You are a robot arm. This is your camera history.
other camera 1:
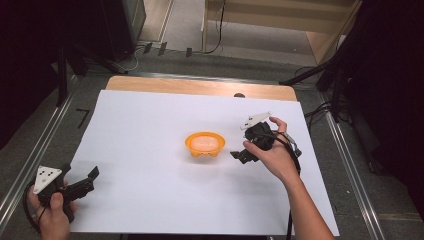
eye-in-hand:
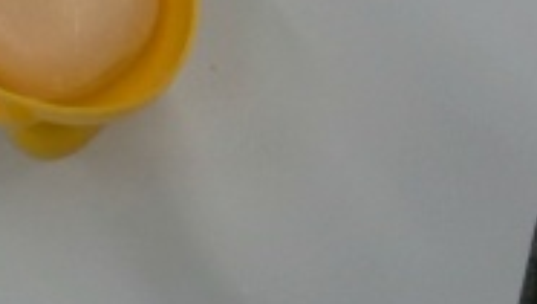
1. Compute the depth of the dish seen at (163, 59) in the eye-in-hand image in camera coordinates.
Around 0.16 m
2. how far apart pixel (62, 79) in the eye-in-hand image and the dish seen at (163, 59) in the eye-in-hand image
Around 0.03 m
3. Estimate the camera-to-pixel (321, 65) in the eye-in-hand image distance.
Around 0.21 m
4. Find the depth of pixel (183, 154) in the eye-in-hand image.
Around 0.19 m
